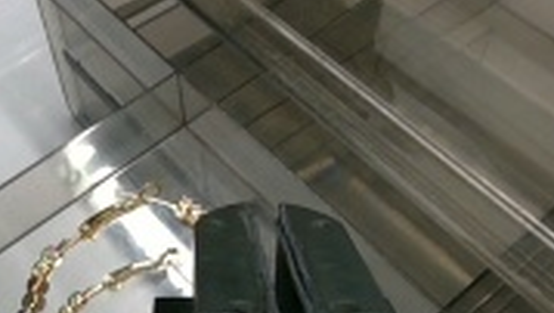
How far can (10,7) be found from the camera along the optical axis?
0.286 meters

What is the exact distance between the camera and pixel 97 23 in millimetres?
171

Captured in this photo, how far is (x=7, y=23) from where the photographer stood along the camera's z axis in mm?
280

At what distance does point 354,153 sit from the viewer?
0.397ft

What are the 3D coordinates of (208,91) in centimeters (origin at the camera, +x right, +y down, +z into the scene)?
(-1.5, -1.4, 14.4)

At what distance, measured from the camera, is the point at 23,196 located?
5.21 inches

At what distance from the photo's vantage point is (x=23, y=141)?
0.793 feet

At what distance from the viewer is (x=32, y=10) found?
0.285 meters

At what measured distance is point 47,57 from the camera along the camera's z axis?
0.879ft

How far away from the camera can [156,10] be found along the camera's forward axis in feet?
0.481

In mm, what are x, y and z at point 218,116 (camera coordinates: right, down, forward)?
(-13, -8, 145)
